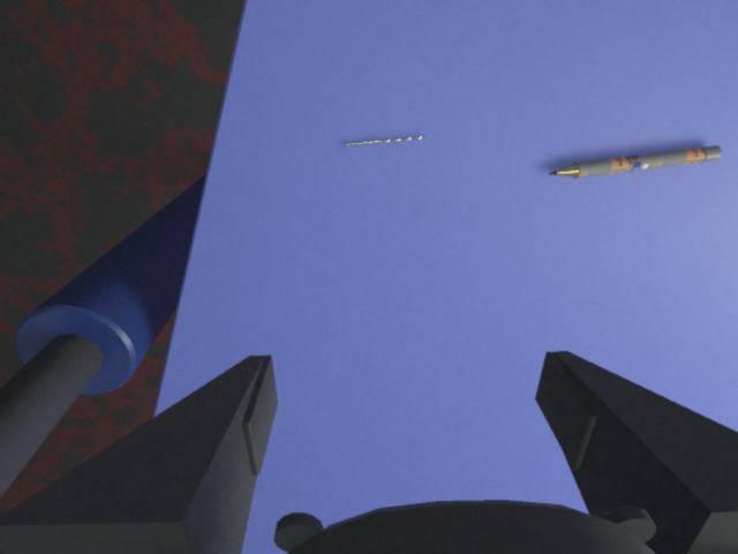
(1) 15 cm forward along the gripper axis — would that still leave it short of the marker at (640, 162)?
[A] Yes [B] No
Solution: [A] Yes
(2) Along the approach direction, how far is the drill bit at (381, 141) past the fingertips?
[A] 8.4 cm [B] 22.8 cm [C] 13.8 cm
Solution: [B] 22.8 cm
(3) In this wrist-cam shot, is the marker at (640, 162) on the left or the right side of the fingers?
[A] right [B] left
Solution: [A] right
(4) Left/right offset of the surface at (486, 113) with respect to the end effector?
[A] right by 7.9 cm [B] left by 7.9 cm
Solution: [A] right by 7.9 cm
(5) Verify: TCP axis passes within 4 cm of the drill bit at (381, 141).
[A] No [B] Yes
Solution: [B] Yes
(6) What distance separates the surface at (337, 245) from the camera?
[A] 67.7 cm [B] 32.4 cm [C] 141.4 cm
Solution: [B] 32.4 cm
(7) From the tips of the fingers, how far forward along the approach axis is the surface at (400, 134)?
[A] 49.8 cm [B] 10.8 cm [C] 23.2 cm
Solution: [C] 23.2 cm
